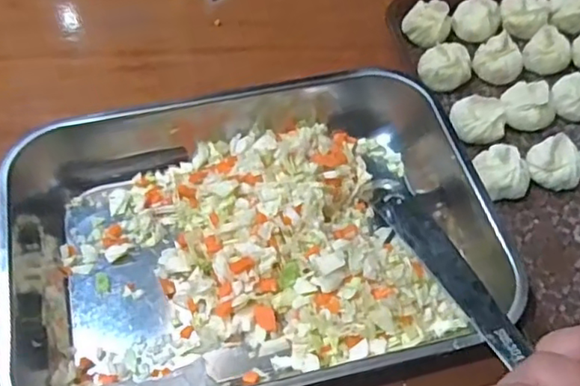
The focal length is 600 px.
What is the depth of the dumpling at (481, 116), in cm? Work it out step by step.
Edges: (449, 119), (505, 119)
True span ≈ 3.6 cm
Span in pixels = 505 - 449 = 56 px
Depth = focal length * true span / span in pixels = 600 * 3.6 / 56 = 38.6 cm
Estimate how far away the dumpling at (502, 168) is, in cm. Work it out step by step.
Edges: (490, 146), (518, 199)
True span ≈ 3.6 cm
Span in pixels = sqrt((518 - 490)^2 + (199 - 146)^2) = 60 px
Depth = focal length * true span / span in pixels = 600 * 3.6 / 60 = 36.0 cm
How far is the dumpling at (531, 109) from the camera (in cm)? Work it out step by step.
Edges: (503, 108), (554, 108)
True span ≈ 3.3 cm
Span in pixels = 554 - 503 = 51 px
Depth = focal length * true span / span in pixels = 600 * 3.3 / 51 = 38.8 cm
